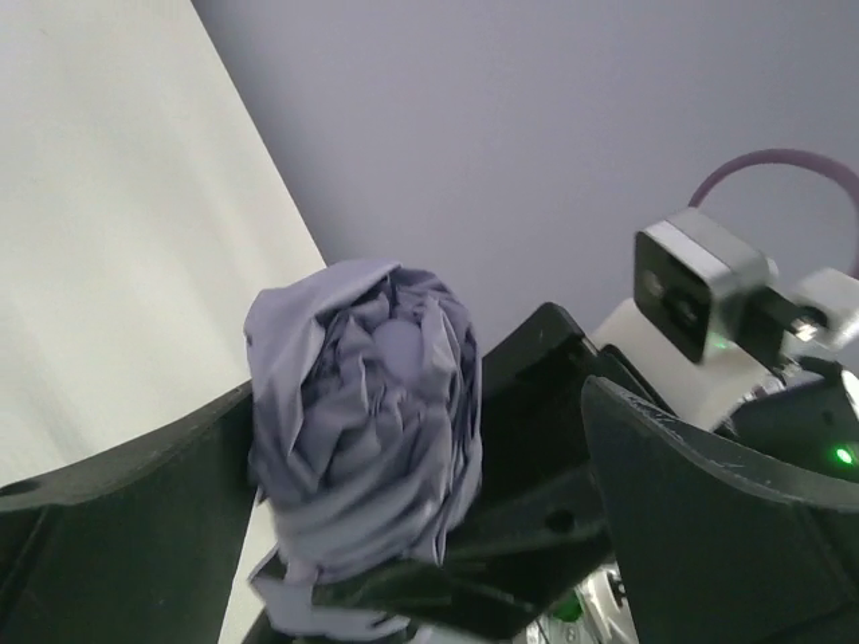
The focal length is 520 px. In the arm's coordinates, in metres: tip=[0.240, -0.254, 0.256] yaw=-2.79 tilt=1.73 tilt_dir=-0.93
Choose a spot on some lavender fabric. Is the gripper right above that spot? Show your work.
Lavender fabric: pixel (365, 356)
Spot straight below the gripper: (424, 384)
Gap right in the image ≈ -0.024 m
Gap up in the image ≈ -0.013 m (measured parallel to the ground, though from here the point appears above the landing spot)
Image right, in the arm's axes = (cos(yaw), sin(yaw)) = (cos(-2.79), sin(-2.79)) = (-0.939, -0.344)
Image up, in the arm's axes = (-sin(yaw), cos(yaw)) = (0.344, -0.939)
Move = gap right · image right + gap up · image up = -0.024 · (-0.939, -0.344) + (-0.013) · (0.344, -0.939) = (0.018, 0.020) m
New position = tip + move = (0.240, -0.254) + (0.018, 0.020) = (0.258, -0.234) m
Length of the move = √(0.018² + 0.020²) = 0.027 m
Lined up (within 0.02 m)? 0.027 ≥ 0.02, so no
